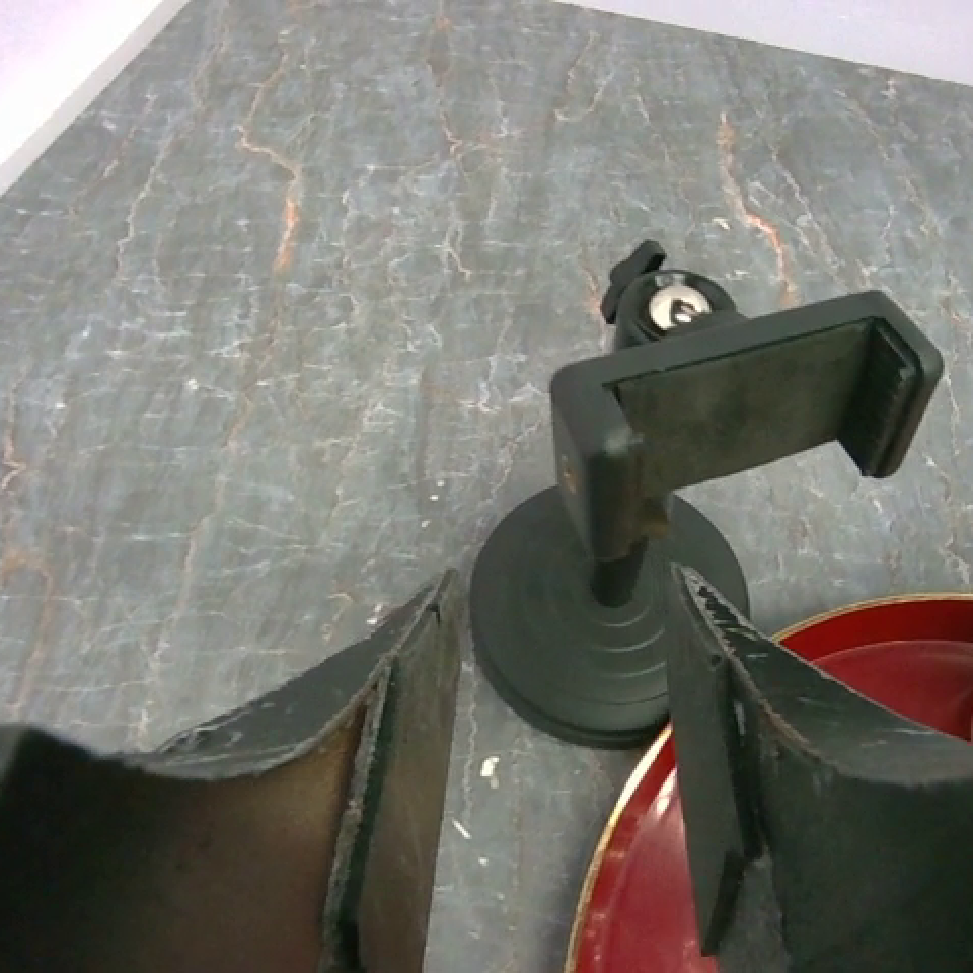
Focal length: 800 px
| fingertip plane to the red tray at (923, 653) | 0.070 metres |
